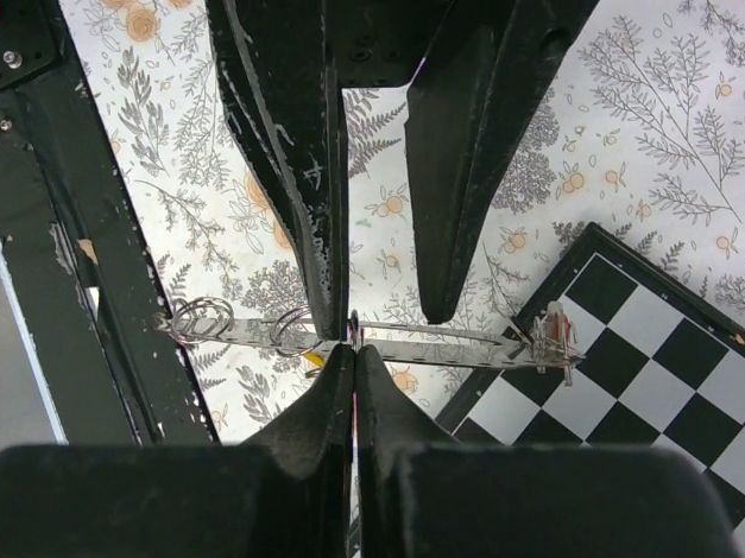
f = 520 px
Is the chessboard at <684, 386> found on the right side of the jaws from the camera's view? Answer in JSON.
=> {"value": true}
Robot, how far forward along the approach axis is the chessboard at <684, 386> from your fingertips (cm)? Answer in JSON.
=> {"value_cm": 8.7}
